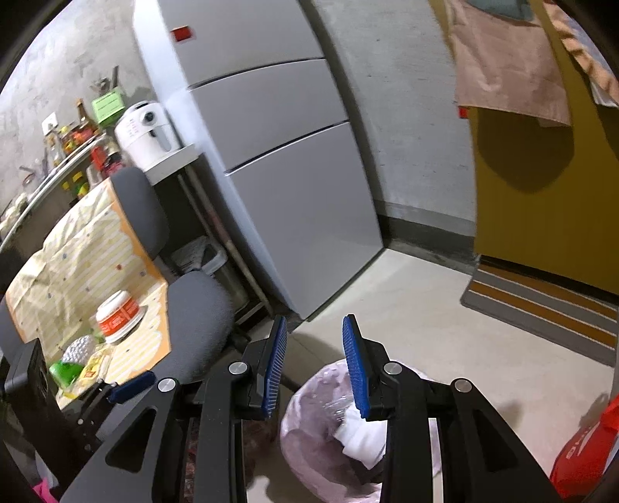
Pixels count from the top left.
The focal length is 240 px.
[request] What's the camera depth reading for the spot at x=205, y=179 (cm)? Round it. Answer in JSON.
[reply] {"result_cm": 72}
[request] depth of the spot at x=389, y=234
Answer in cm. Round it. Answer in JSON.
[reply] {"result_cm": 109}
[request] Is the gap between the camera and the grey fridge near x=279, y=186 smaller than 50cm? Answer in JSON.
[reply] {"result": false}
